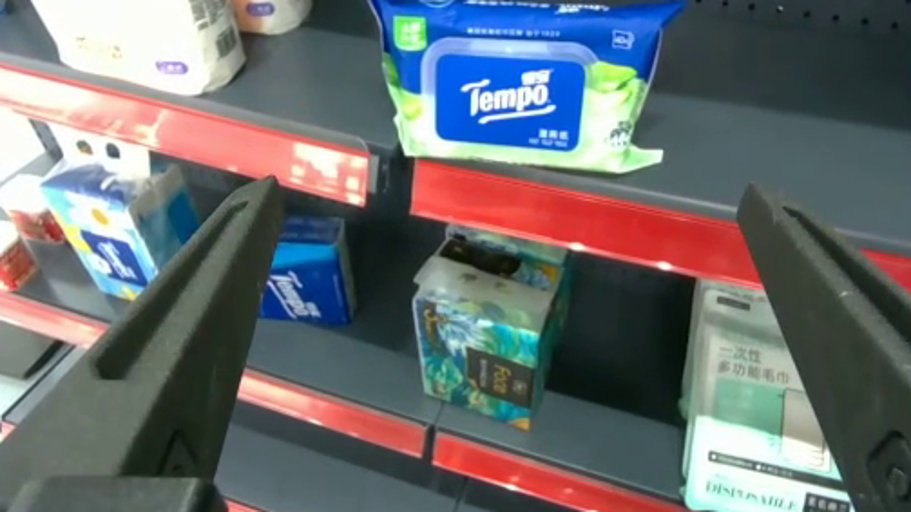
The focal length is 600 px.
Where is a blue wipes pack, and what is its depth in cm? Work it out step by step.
Pixel: (515, 73)
Edges: (386, 75), (646, 87)
Span in pixels = sqrt((646 - 386)^2 + (87 - 75)^2) = 260 px
Real span: about 17.2 cm
Distance from the camera = focal length * real span / span in pixels = 600 * 17.2 / 260 = 39.7 cm
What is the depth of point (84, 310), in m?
0.85
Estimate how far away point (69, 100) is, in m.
0.50
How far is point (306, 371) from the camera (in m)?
0.74
